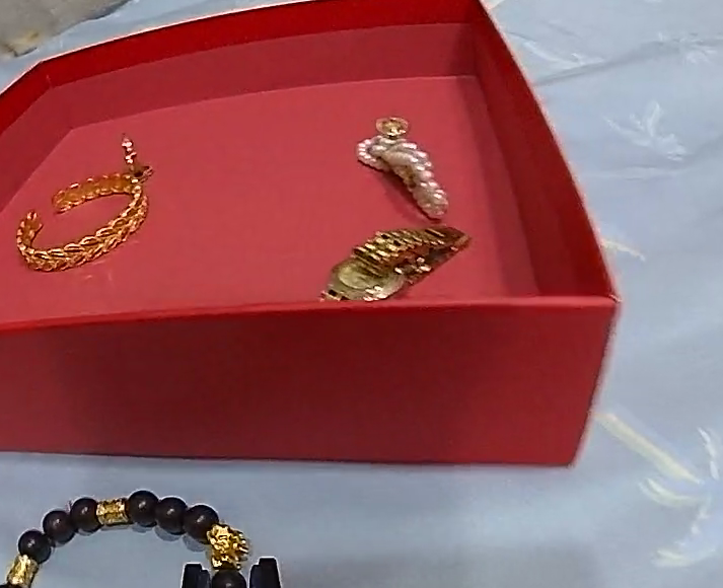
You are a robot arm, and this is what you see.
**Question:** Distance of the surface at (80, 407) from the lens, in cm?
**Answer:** 13.6 cm

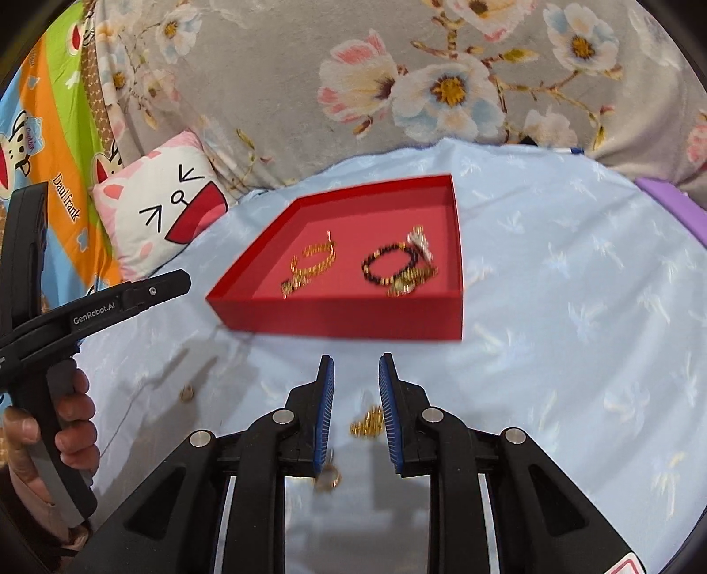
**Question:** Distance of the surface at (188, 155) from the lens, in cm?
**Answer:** 55.6 cm

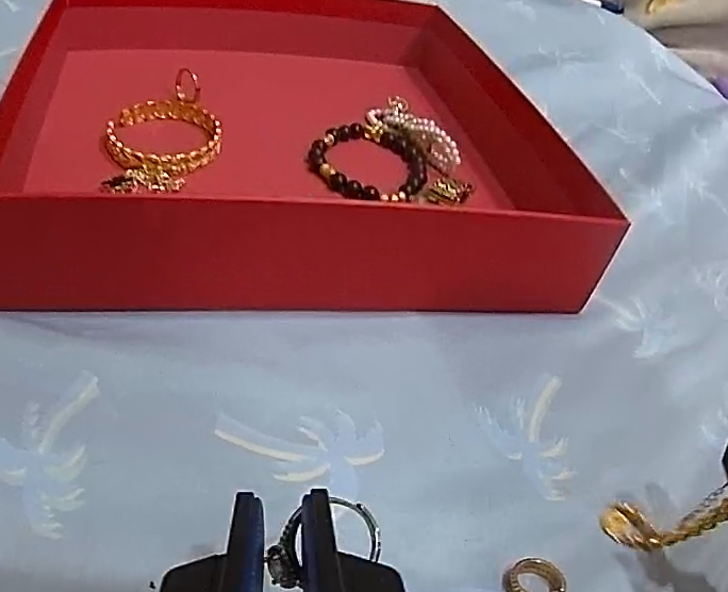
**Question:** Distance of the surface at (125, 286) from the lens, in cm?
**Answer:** 20.9 cm

